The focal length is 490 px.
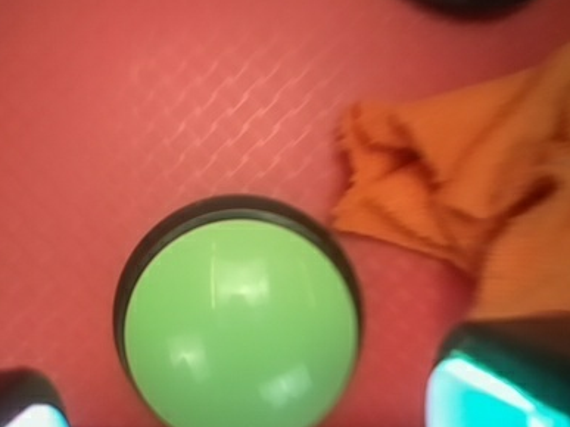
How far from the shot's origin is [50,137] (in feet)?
0.564

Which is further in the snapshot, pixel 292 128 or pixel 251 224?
pixel 292 128

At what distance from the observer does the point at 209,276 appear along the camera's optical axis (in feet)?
0.473

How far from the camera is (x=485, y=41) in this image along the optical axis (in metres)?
0.192

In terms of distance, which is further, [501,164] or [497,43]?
[497,43]

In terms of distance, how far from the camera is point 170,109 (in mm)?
177

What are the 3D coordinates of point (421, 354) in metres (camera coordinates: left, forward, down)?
(-0.051, 0.183, 0.053)

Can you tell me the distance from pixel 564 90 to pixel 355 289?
0.091 m

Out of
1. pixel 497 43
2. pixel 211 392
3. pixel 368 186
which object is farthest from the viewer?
pixel 497 43

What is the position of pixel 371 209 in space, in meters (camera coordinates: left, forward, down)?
(-0.030, 0.168, -0.001)

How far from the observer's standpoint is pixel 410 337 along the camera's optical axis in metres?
0.182

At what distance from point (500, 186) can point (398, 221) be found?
34 millimetres

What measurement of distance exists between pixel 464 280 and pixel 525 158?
5.2 cm

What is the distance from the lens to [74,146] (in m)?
0.173

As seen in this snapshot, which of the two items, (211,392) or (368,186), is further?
(368,186)

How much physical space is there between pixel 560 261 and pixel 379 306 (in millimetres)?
62

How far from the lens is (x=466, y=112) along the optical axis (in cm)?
15.6

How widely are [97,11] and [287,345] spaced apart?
13.9cm

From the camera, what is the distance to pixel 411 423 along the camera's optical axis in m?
0.181

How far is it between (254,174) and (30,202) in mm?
82

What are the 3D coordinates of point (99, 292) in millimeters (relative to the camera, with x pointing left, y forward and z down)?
(67, 171, 28)

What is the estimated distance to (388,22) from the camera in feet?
0.615

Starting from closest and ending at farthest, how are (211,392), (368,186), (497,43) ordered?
(211,392)
(368,186)
(497,43)
